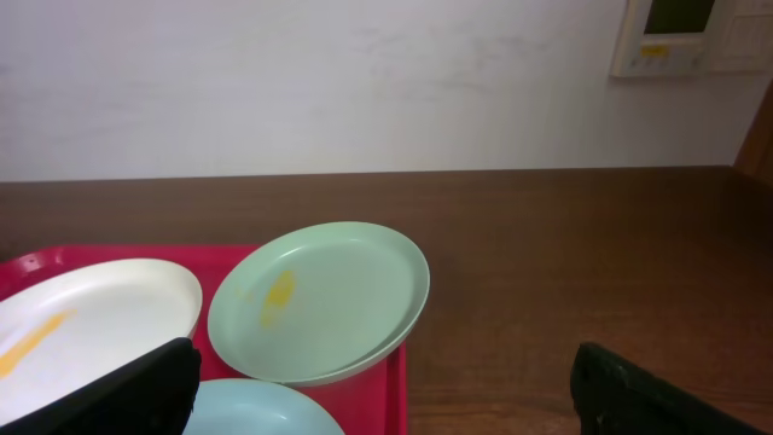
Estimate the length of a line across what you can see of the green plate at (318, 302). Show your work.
True span ≈ 18.4 cm
Edges: (212, 340), (428, 268)
Span in the image = sqrt((428 - 212)^2 + (340 - 268)^2) = 228 px
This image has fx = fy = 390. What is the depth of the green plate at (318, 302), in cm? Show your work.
Distance = focal length * true span / span in the image = 390 * 18.4 / 228 = 31.5 cm
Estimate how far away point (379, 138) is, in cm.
60.8
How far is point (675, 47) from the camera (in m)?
0.540
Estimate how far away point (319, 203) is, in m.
0.539
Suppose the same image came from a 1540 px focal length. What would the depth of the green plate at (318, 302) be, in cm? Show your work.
Distance = focal length * true span / span in the image = 1540 * 18.4 / 228 = 124.3 cm
